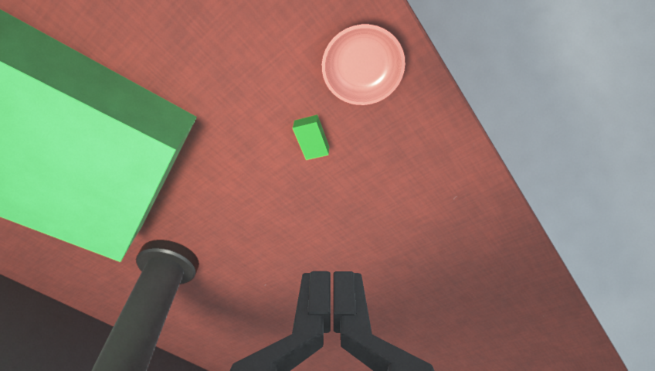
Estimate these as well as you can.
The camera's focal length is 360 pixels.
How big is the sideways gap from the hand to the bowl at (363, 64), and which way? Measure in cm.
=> 3.0 centimetres to the right
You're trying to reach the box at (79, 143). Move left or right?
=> left
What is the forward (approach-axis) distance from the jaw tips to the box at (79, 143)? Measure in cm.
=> 20.9 centimetres
